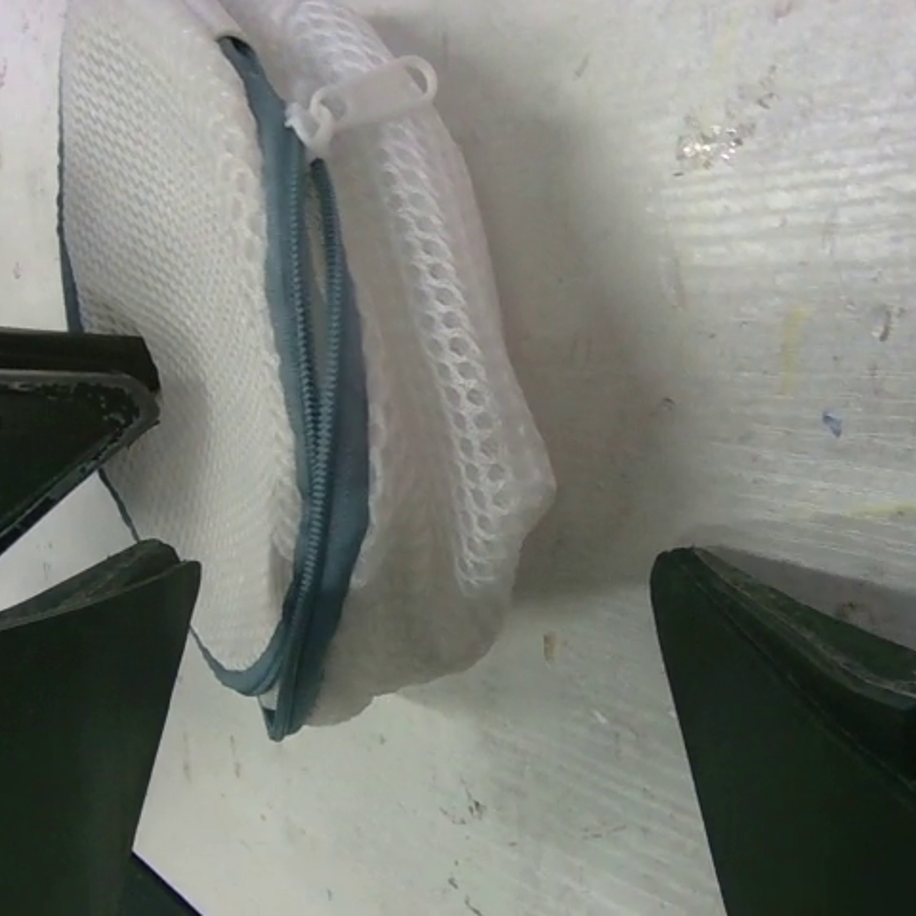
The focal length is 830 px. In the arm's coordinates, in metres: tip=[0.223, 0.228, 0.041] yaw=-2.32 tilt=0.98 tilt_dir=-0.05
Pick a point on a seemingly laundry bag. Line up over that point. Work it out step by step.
Seemingly laundry bag: pixel (277, 247)
Going straight down, the gripper lands at: (419, 558)
Error right in the picture ≈ -0.014 m
Error up in the picture ≈ 0.055 m
Picture right, in the arm's axes = (cos(yaw), sin(yaw)) = (cos(-2.32), sin(-2.32)) = (-0.681, -0.732)
Picture up, in the arm's axes = (-sin(yaw), cos(yaw)) = (0.732, -0.681)
Move = error right × picture right + error up × picture up = -0.014 × (-0.681, -0.732) + 0.055 × (0.732, -0.681) = (0.050, -0.027) m
Goal = tip + move = (0.223, 0.228) + (0.050, -0.027) = (0.273, 0.201) m
Length of the move = √(0.050² + (-0.027)²) = 0.057 m
Lined up before the move (within 0.02 m)? 0.057 ≥ 0.02, so no
